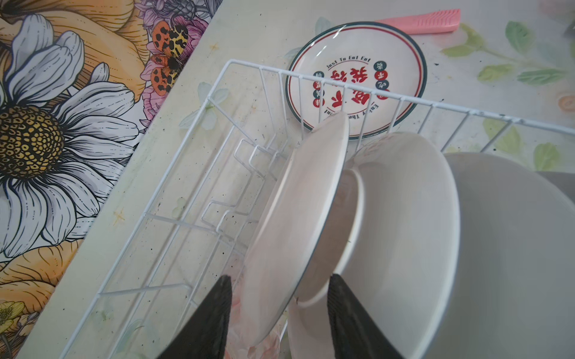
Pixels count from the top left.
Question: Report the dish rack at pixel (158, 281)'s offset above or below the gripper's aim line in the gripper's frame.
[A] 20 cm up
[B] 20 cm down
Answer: [B] 20 cm down

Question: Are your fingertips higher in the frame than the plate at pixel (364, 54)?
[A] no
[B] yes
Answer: [A] no

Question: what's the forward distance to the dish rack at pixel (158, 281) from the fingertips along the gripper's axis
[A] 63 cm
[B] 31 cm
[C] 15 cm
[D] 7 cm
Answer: [C] 15 cm

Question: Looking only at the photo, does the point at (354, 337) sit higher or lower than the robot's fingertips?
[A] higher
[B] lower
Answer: [B] lower

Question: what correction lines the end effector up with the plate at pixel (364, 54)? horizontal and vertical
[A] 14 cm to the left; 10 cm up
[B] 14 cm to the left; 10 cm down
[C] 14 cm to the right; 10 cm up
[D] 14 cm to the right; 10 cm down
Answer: [C] 14 cm to the right; 10 cm up

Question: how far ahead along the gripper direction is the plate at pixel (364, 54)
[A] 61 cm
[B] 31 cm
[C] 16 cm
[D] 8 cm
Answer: [B] 31 cm

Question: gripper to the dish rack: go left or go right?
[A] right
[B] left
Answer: [B] left

